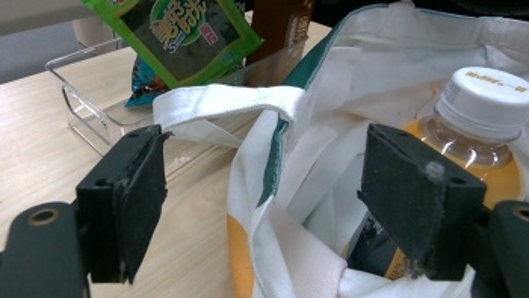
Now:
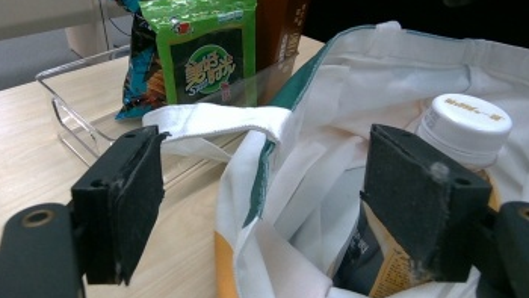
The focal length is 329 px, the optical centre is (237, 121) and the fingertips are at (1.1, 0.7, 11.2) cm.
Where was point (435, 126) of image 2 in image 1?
[456, 100]
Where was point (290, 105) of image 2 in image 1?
[303, 84]
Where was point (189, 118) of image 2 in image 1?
[200, 100]
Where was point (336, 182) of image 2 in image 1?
[348, 166]
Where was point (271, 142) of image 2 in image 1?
[284, 122]
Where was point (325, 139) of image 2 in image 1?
[337, 124]
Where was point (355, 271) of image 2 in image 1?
[371, 252]
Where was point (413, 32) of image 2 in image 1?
[427, 11]
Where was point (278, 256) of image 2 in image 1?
[292, 238]
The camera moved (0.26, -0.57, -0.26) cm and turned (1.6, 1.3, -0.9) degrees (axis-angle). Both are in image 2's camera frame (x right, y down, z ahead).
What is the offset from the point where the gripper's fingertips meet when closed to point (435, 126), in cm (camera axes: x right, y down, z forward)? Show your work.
Same point in image 1: (456, 100)
Lens distortion: small
Without the rotation = (456, 100) rotated by (-1.6, -1.3, 0.9) degrees = (445, 113)
Shift in y = 113 − 126 = -13 px
Pixels from centre = 113 − 121 = -8 px
Depth = (focal length × move down − pixels from centre × move ahead) / shift = (329 × (-0.57) − (-8) × (-0.26)) / (-13) = (-187.53 − 2.08) / (-13) = -189.61 / (-13) = 14.6 cm
Right of the camera = (x − centre x) × depth / focal length = (435 − 237) × 14.6 / 329 = 8.8 cm
Down from the camera = (y − centre y) × depth / focal length = (126 − 121) × 14.6 / 329 = 0.2 cm
From the fingertips = (right, down, depth) − fingertips = (8.8, 0.2, 14.6) − (1.1, 0.7, 11.2) = (7.7, -0.5, 3.4) cm
Would closing now pinch that exact spot? no
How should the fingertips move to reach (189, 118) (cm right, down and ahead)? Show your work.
Same point in image 1: (200, 100)
Lens distortion: small
Without the rotation = (200, 100) rotated by (-1.6, -1.3, 0.9) degrees = (193, 109)
Shift in y = 109 − 118 = -9 px, too small to triangulate
Depth ≈ 18.7 cm
Right of the camera = (x − centre x) × depth / focal length = (189 − 237) × 18.7 / 329 = -2.7 cm
Down from the camera = (y − centre y) × depth / focal length = (118 − 121) × 18.7 / 329 = -0.2 cm
From the fingertips = (right, down, depth) − fingertips = (-2.7, -0.2, 18.7) − (1.1, 0.7, 11.2) = (-3.8, -0.9, 7.5) cm
Would closing now pinch that exact spot? no
